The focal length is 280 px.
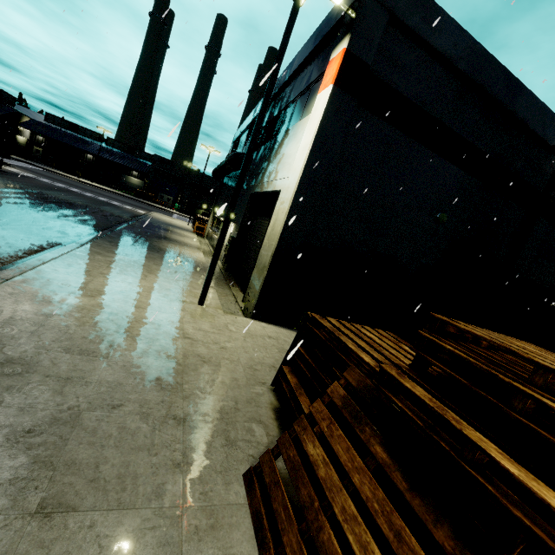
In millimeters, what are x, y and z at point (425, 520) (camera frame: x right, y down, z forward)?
(1108, 1823, 2080)

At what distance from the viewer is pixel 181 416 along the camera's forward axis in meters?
4.01

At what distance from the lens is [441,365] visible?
258 centimetres

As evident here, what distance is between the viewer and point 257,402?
4.94m

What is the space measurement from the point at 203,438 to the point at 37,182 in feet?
109

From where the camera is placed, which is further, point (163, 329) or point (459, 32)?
point (459, 32)

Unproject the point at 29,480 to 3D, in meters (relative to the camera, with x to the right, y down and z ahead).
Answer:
(-2.32, 1.90, 2.60)

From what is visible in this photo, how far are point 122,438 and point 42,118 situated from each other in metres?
87.6

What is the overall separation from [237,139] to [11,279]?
2424cm

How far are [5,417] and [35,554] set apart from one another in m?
1.61

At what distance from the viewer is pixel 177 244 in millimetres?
18484

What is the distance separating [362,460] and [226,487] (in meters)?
1.61

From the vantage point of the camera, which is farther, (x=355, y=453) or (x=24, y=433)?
(x=24, y=433)

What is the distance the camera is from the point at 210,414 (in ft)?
14.0

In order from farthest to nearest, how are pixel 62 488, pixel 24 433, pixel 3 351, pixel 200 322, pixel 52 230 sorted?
pixel 52 230
pixel 200 322
pixel 3 351
pixel 24 433
pixel 62 488

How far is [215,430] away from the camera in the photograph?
13.1ft

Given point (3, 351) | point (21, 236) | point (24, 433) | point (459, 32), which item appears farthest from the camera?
point (21, 236)

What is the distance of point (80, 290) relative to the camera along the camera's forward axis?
678 centimetres

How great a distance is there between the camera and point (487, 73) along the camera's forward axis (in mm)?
9453

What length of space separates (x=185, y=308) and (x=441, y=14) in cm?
1175

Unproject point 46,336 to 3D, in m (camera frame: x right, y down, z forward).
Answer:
(-3.91, 0.99, 4.70)

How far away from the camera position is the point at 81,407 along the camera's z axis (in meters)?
3.57

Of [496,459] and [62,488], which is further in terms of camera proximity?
[62,488]
